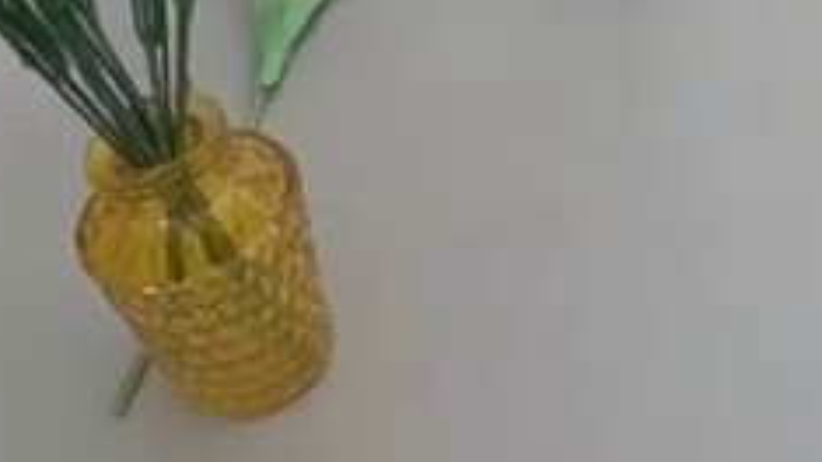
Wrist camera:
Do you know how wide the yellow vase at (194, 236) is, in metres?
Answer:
approximately 0.065 m
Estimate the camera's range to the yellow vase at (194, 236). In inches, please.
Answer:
approximately 13.3 in
